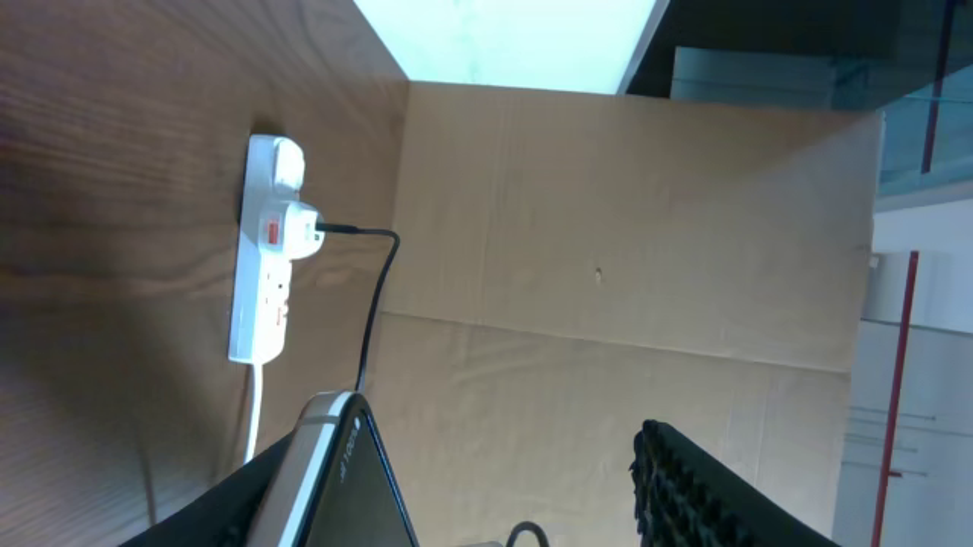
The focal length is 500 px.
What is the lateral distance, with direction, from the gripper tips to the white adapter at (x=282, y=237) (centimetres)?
17.6 cm to the left

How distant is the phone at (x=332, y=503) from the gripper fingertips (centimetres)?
3.1 cm

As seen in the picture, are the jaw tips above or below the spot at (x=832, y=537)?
above

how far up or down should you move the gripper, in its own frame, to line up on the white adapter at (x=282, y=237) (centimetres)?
8.3 cm down

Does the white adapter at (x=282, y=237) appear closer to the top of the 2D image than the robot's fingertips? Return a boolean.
true

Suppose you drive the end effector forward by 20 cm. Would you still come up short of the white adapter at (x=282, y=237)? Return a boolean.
true

